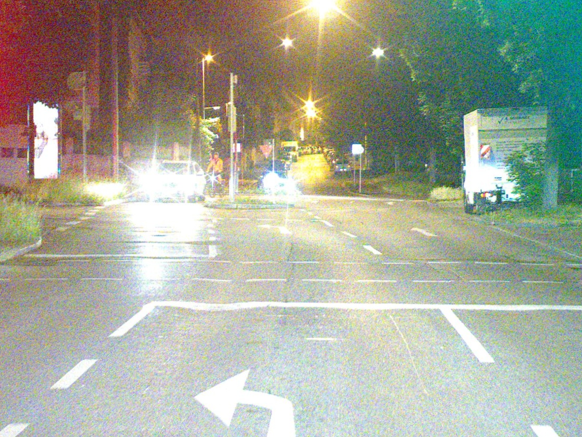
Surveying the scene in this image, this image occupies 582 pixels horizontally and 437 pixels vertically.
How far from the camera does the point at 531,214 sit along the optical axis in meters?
41.8

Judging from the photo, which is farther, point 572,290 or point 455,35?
point 455,35

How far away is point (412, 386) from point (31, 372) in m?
2.70

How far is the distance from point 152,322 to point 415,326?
7.98 ft

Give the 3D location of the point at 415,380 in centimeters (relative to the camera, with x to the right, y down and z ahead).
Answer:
(87, 113, 1139)

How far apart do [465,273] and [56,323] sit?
873 cm

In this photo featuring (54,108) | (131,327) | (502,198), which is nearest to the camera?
(131,327)

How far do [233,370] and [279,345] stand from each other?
1640 millimetres

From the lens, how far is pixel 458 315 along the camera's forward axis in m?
16.2

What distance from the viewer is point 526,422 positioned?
9597 mm

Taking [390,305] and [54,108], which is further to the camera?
[54,108]

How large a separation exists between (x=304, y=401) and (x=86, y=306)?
273 inches

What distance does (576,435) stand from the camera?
9.15m

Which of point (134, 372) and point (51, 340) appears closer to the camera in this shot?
point (134, 372)

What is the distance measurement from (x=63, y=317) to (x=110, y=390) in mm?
5075

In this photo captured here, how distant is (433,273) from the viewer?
22.8 metres

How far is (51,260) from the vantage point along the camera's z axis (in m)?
25.0

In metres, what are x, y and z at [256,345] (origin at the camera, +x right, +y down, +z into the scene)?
(-0.28, 1.03, 13.36)

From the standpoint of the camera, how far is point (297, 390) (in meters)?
10.8

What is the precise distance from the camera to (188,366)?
12174 mm

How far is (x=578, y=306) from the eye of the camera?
17334mm

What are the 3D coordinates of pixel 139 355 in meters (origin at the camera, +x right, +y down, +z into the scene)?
(-1.17, 1.05, 12.71)

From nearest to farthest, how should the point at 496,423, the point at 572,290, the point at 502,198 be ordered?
the point at 496,423 → the point at 572,290 → the point at 502,198
